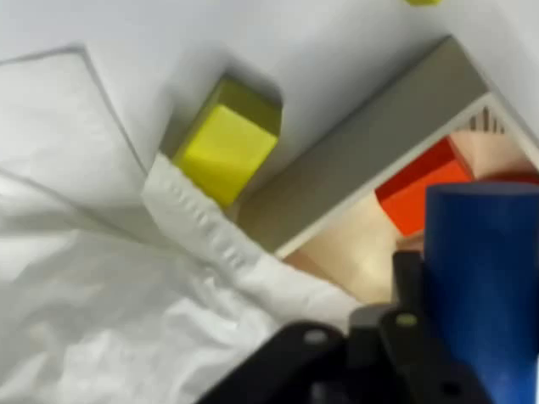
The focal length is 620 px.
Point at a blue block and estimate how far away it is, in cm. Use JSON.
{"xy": [485, 316], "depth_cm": 14.2}
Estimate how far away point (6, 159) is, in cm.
29.5
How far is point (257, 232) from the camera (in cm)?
28.4
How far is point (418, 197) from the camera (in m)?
0.30
